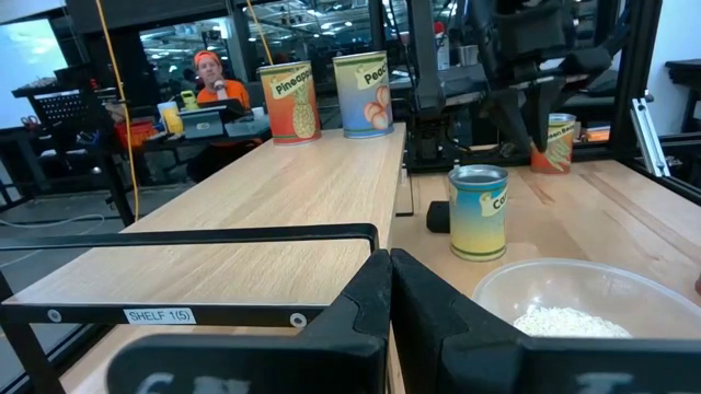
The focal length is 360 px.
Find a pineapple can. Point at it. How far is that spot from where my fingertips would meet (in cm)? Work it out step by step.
Where the fingertips would meet: pixel (386, 262), depth ≈ 11.0 cm
Pineapple can: pixel (286, 78), depth ≈ 43.5 cm
Forward = object depth - fingertip depth = 43.5 - 11.0 = 32.5 cm
Right of the fingertips ≈ -9.3 cm
Down from the fingertips ≈ -16.9 cm
Total distance = √(forward² + right² + down²) = √(32.5² + (-9.3)² + (-16.9)²) = 37.8 cm
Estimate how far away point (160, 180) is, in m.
3.541
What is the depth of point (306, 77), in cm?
44.6
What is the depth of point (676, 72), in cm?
293.5
